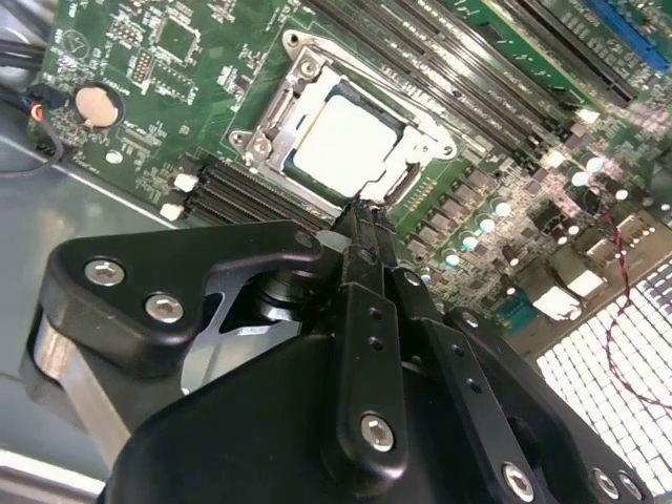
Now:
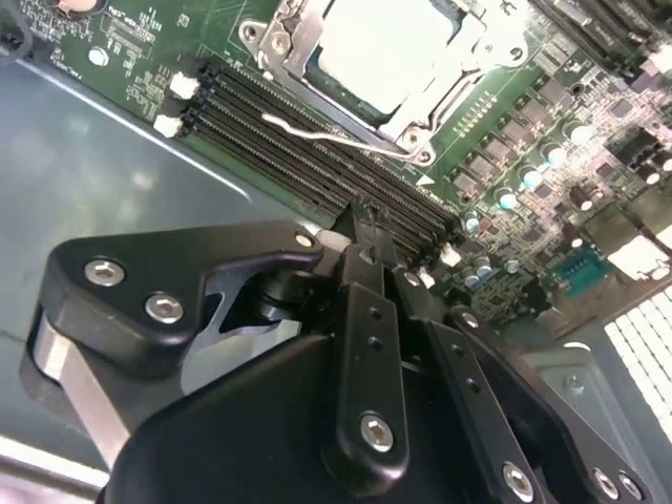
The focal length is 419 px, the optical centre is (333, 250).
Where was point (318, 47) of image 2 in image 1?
[293, 150]
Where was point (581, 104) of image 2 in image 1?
[502, 185]
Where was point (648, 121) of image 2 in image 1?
[555, 196]
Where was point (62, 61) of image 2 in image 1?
[83, 160]
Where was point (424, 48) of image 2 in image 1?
[376, 150]
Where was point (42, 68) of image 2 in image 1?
[67, 168]
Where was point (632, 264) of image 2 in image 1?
[552, 308]
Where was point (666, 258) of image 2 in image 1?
[577, 303]
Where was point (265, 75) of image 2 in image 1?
[251, 169]
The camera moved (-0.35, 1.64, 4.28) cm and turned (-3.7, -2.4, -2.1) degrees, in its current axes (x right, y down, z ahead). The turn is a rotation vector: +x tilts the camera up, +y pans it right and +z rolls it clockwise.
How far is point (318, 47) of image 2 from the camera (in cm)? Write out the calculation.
In image 1: (293, 150)
Lens distortion: small
With the camera's turn undone = (293, 150) rotated by (3.7, 2.4, 2.1) degrees = (314, 120)
Disparity in y = 120 - 47 = 73 px
Pixels from centre = 120 - 250 = -130 px
Depth = (focal length · move down - pixels from centre · move ahead) / disparity = (419 · 1.64 - (-130) · 4.28) / 73 = (687.16 - (-556.4)) / 73 = 1243.56 / 73 = 17.0 cm
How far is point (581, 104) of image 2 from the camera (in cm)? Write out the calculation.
In image 1: (502, 185)
Lens distortion: small
With the camera's turn undone = (502, 185) rotated by (3.7, 2.4, 2.1) degrees = (528, 162)
Disparity in y = 162 - 104 = 58 px
Pixels from centre = 162 - 250 = -88 px
Depth = (focal length · move down - pixels from centre · move ahead) / disparity = (419 · 1.64 - (-88) · 4.28) / 58 = (687.16 - (-376.64)) / 58 = 1063.8 / 58 = 18.3 cm
